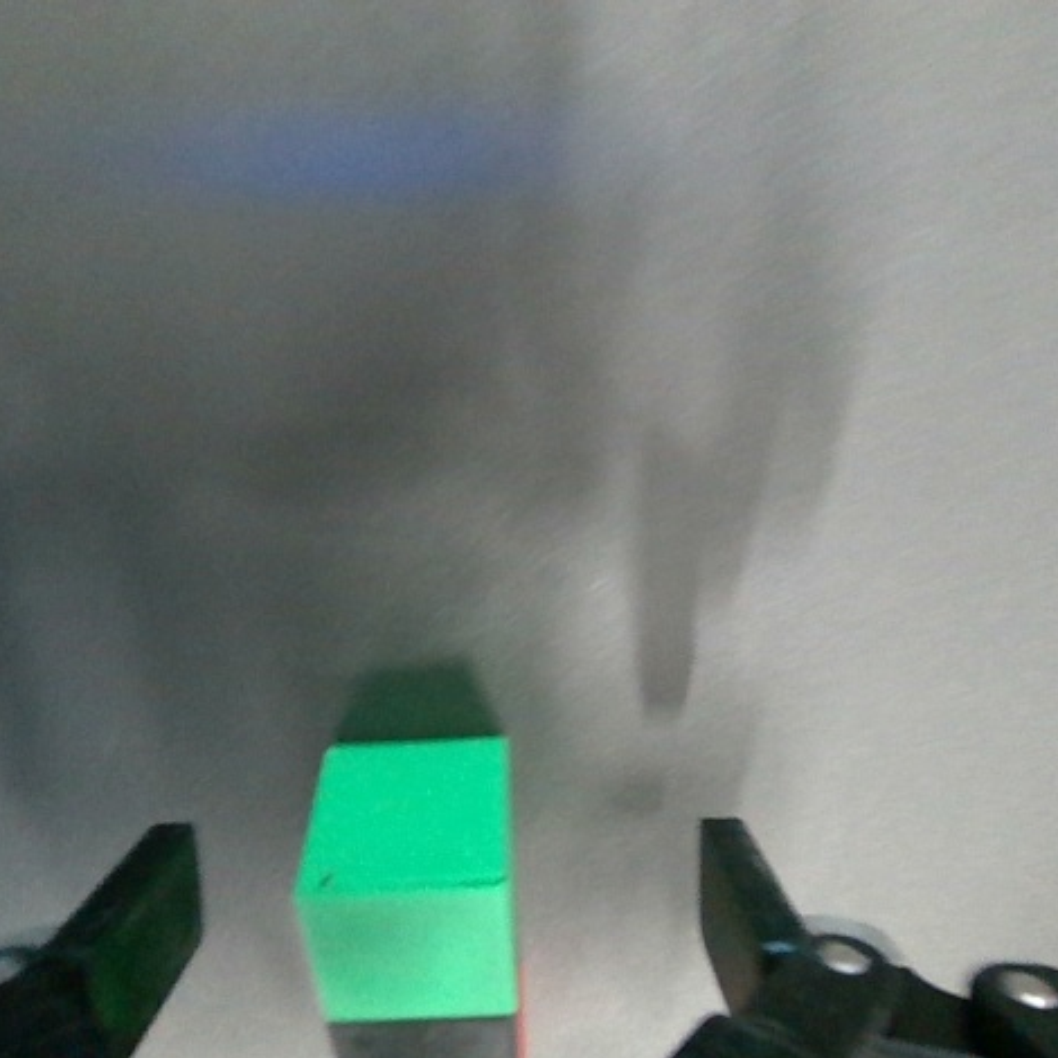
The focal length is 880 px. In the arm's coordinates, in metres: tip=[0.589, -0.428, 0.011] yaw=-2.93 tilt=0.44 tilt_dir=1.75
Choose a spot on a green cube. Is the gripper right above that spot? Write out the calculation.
Green cube: pixel (410, 876)
Going straight down, the gripper lands at: (452, 879)
Error right in the image ~ -0.003 m
Error up in the image ~ 0.022 m
Image right, in the arm's axes = (cos(yaw), sin(yaw)) = (cos(-2.93), sin(-2.93)) = (-0.978, -0.210)
Image up, in the arm's axes = (-sin(yaw), cos(yaw)) = (0.210, -0.978)
Move = error right * image right + error up * image up = -0.003 * (-0.978, -0.210) + 0.022 * (0.210, -0.978) = (0.008, -0.021) m
New position = tip + move = (0.589, -0.428) + (0.008, -0.021) = (0.597, -0.449) m
Length of the move = sqrt(0.008**2 + (-0.021)**2) = 0.022 m
Lined up (within 0.02 m)? 0.022 >= 0.02, so no
